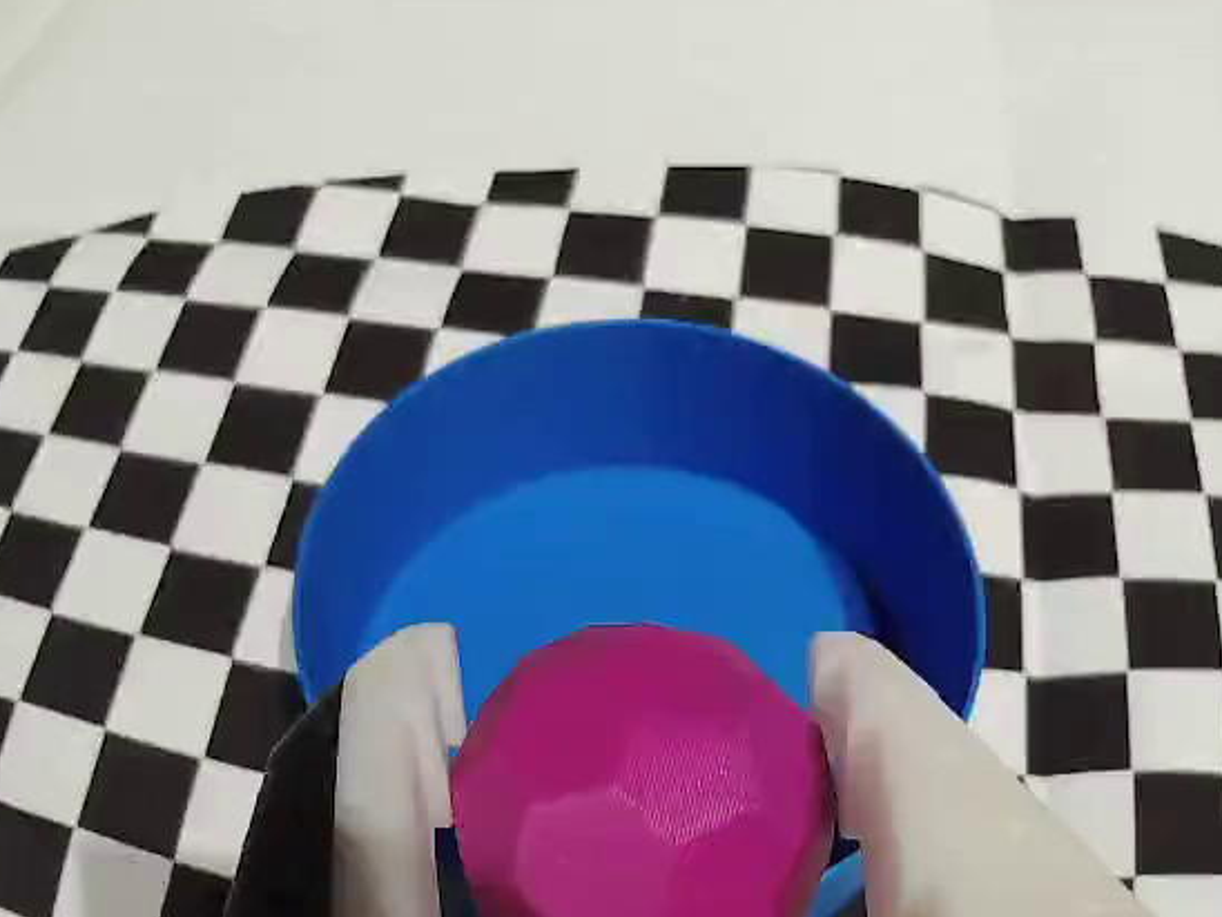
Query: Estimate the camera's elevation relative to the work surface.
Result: 0.188 m
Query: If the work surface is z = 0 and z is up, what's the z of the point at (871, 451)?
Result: 0.028 m
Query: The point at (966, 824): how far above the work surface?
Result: 0.105 m
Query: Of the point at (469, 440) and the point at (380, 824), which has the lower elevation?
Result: The point at (469, 440)
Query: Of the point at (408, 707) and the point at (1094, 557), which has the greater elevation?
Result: The point at (408, 707)
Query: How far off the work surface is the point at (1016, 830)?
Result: 0.106 m
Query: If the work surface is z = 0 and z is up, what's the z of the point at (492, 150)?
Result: 0.000 m
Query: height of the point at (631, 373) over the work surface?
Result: 0.025 m
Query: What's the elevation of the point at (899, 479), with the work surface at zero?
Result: 0.029 m
